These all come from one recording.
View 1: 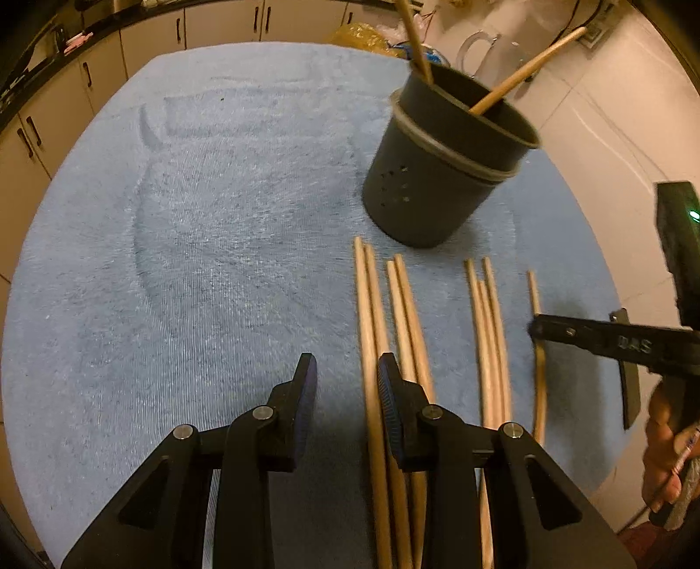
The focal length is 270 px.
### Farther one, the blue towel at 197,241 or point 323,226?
point 323,226

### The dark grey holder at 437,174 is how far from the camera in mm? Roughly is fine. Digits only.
117

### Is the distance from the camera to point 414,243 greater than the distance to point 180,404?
Yes

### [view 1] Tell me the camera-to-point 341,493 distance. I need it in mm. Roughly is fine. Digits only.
103

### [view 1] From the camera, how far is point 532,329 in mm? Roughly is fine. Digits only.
167

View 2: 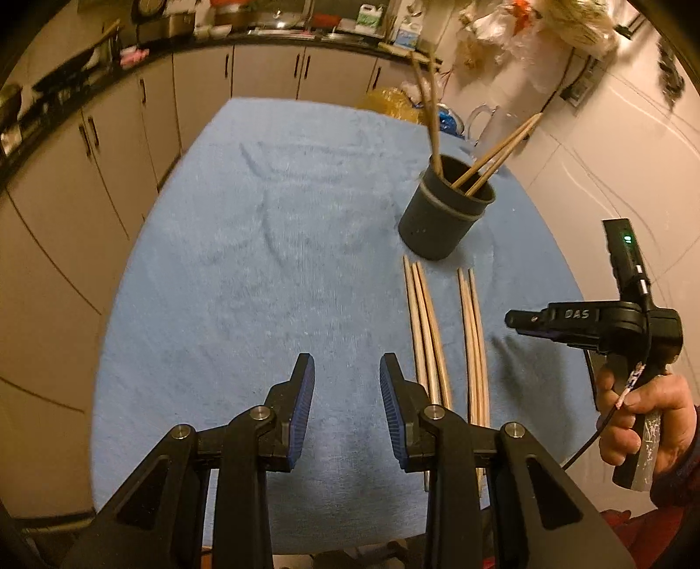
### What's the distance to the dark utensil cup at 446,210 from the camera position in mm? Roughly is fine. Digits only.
242

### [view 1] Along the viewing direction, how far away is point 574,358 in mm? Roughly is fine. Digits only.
173

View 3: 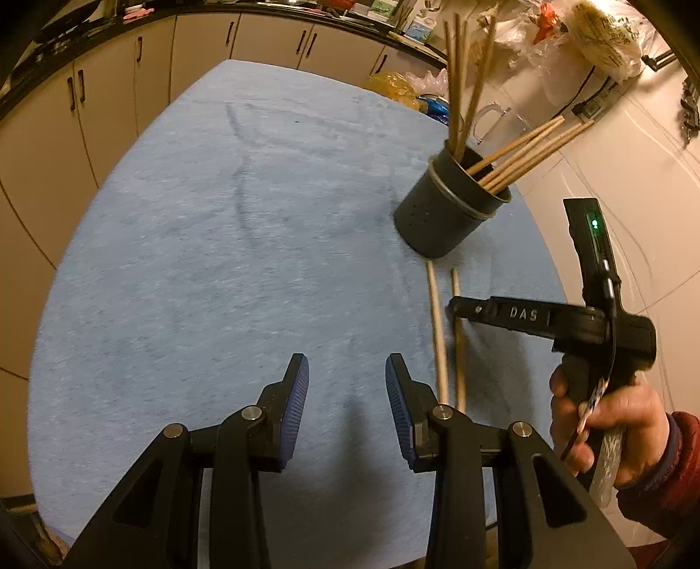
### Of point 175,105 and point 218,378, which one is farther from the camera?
point 175,105

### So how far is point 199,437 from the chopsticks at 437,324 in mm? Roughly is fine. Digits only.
203

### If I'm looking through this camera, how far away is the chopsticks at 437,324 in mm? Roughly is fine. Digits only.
225

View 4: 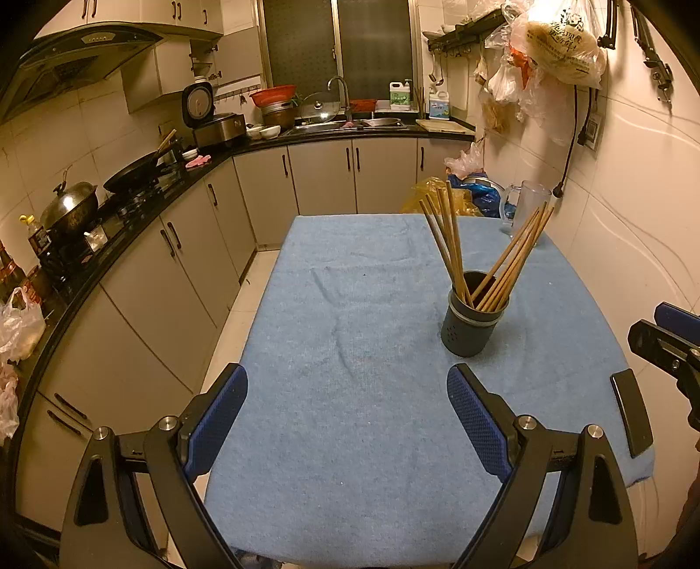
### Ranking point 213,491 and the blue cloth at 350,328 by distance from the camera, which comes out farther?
blue cloth at 350,328

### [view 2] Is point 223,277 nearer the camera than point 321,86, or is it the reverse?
point 223,277

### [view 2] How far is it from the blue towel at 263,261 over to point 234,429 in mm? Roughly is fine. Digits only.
199

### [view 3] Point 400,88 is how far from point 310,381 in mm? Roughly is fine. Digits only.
778

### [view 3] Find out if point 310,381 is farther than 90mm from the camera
Yes

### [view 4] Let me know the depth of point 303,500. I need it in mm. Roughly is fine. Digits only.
230

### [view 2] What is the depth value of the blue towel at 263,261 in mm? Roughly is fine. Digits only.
247

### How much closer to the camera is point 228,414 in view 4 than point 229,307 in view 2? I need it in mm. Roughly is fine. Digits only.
126

